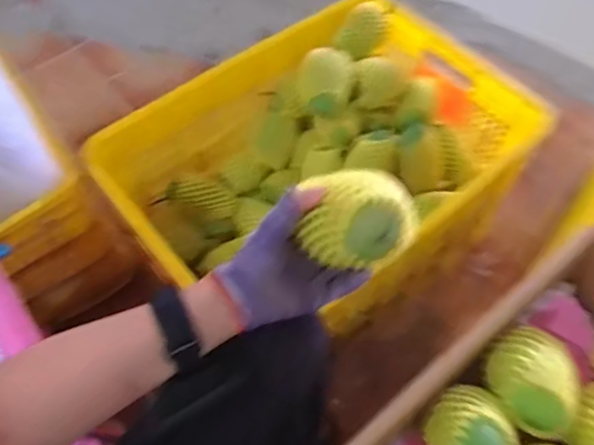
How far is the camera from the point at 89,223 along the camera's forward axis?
0.795 m

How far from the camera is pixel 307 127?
0.952 m

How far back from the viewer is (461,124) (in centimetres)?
94.1

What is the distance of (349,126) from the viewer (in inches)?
33.60

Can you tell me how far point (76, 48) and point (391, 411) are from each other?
1.142 meters

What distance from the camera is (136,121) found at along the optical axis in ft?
2.527

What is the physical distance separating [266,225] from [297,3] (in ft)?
5.066

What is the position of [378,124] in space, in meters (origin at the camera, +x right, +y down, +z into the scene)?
(0.140, -0.167, 0.907)

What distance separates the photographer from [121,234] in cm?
86.6

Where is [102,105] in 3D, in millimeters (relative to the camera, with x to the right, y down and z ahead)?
(-468, -281, 1287)

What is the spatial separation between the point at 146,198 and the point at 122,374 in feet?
1.835

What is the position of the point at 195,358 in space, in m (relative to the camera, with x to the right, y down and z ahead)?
(-0.078, 0.104, 0.406)

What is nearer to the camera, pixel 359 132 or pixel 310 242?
pixel 310 242

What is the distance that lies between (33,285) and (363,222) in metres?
0.604

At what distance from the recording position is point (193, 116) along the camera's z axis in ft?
2.782

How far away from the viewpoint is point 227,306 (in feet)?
1.365

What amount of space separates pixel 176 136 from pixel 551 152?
2.552 ft

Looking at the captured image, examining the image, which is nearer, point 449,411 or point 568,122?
point 449,411

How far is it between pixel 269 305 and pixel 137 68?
1057mm

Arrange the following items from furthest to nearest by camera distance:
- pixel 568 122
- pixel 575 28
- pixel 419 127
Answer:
pixel 575 28 → pixel 568 122 → pixel 419 127

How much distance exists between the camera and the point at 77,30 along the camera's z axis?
1391 millimetres

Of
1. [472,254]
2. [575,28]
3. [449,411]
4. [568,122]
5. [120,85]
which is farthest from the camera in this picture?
[575,28]

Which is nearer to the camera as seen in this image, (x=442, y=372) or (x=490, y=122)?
(x=442, y=372)
